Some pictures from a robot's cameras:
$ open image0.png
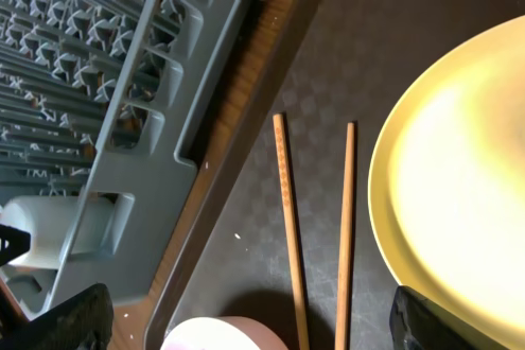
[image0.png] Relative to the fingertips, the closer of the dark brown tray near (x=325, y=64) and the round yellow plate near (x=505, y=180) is the round yellow plate.
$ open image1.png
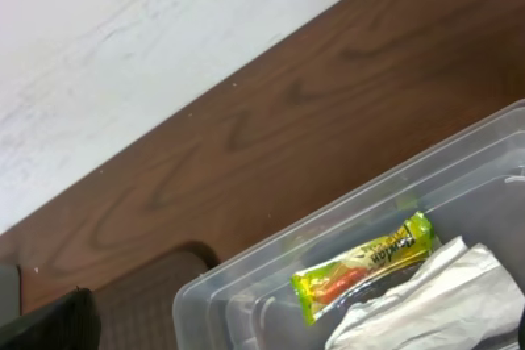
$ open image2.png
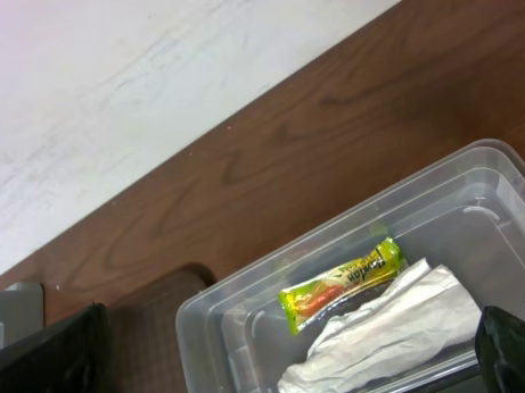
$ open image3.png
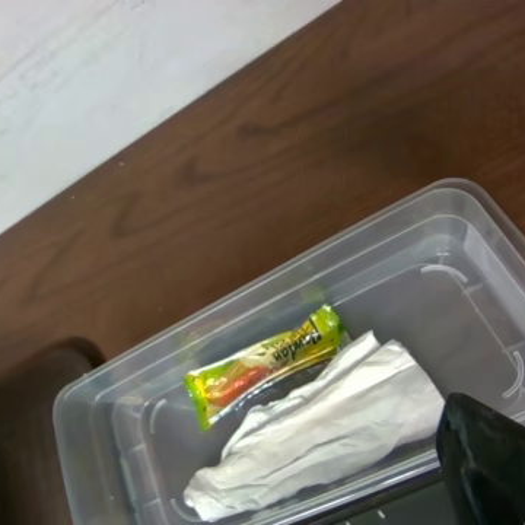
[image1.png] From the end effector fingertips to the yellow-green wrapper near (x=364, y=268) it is 27.2 centimeters.
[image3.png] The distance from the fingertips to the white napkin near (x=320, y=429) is 26.2 centimeters.
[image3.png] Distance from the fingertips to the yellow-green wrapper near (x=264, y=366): 27.2 centimeters.
